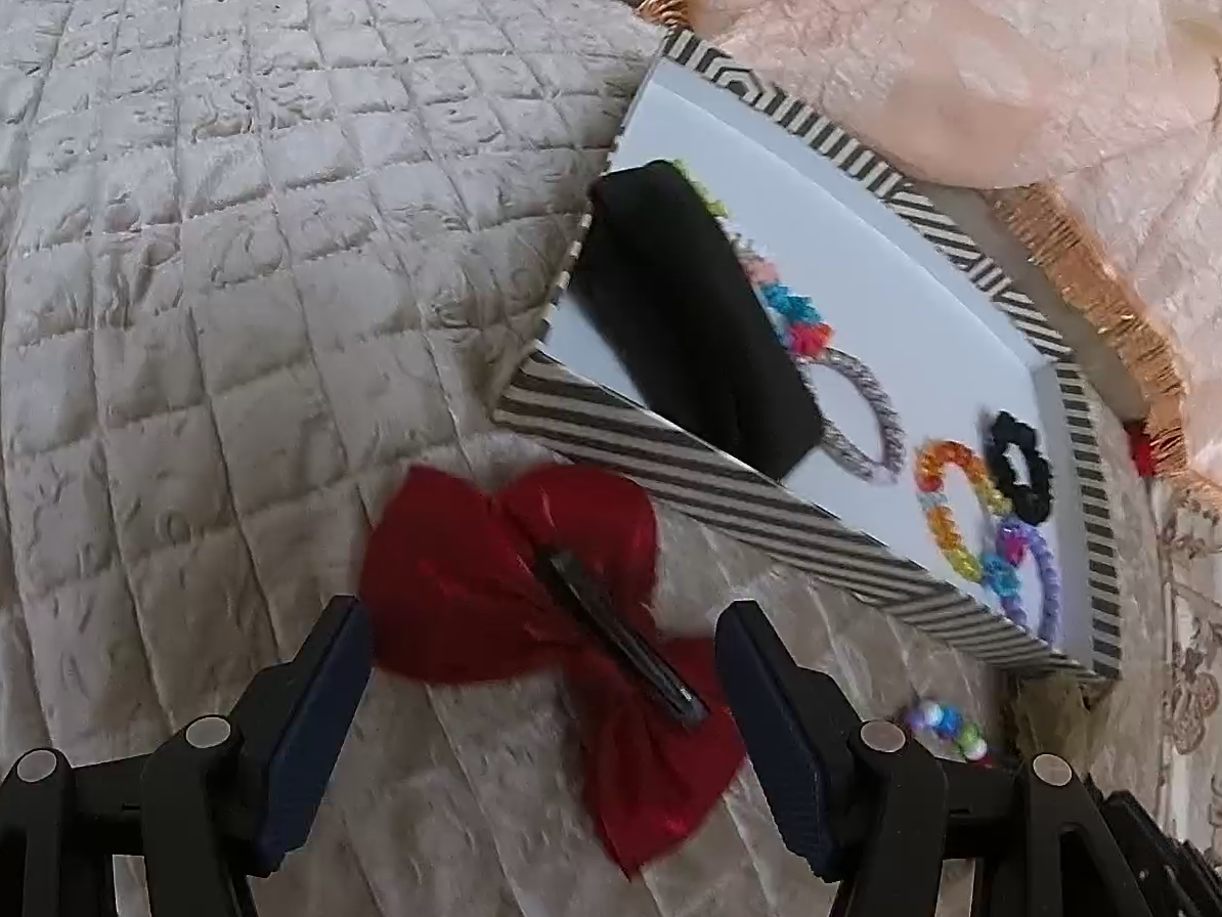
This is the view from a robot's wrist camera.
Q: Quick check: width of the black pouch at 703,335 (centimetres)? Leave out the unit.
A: 4.7
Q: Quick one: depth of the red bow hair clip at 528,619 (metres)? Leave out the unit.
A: 0.137
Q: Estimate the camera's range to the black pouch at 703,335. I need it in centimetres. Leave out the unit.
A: 17.3
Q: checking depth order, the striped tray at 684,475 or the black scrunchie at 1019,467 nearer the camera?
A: striped tray
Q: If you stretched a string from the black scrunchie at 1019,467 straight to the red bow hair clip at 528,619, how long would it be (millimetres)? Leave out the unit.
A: 307
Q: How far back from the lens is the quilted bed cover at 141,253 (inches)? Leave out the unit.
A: 6.1
